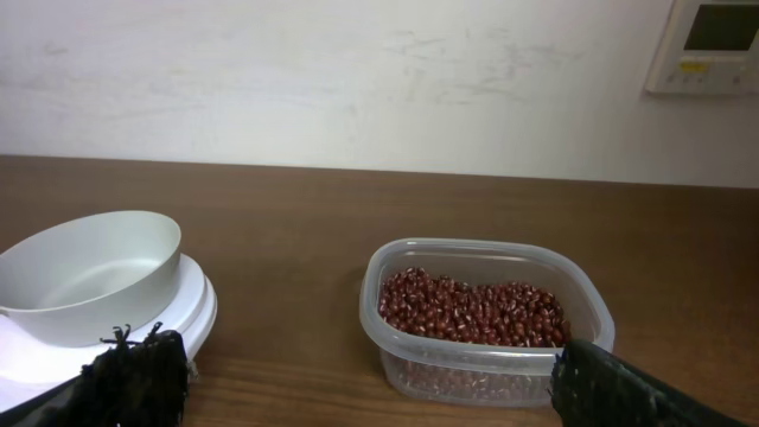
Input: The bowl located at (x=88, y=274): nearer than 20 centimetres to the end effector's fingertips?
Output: no
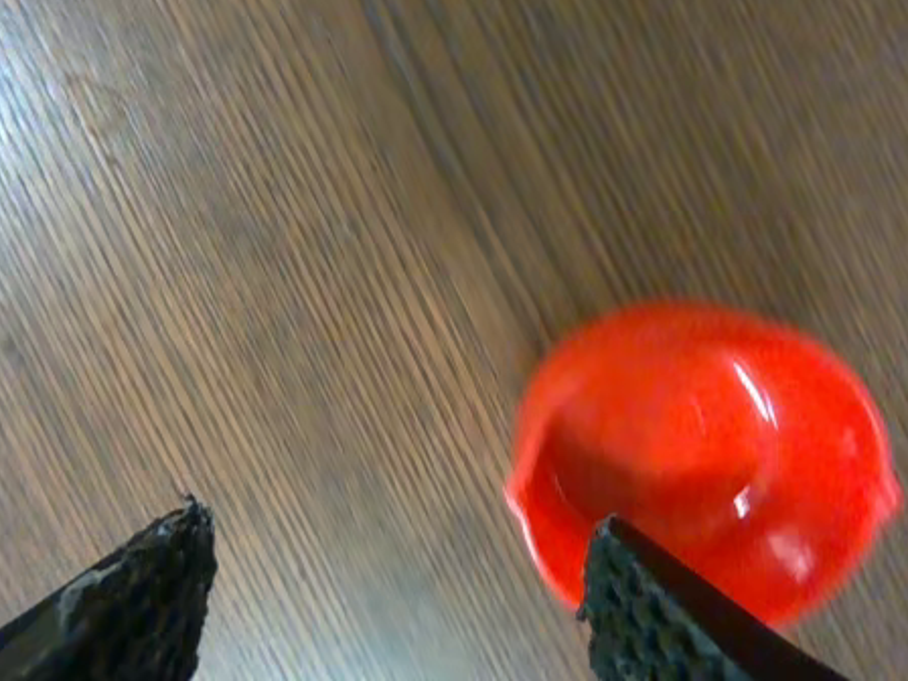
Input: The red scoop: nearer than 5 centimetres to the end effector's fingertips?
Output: no
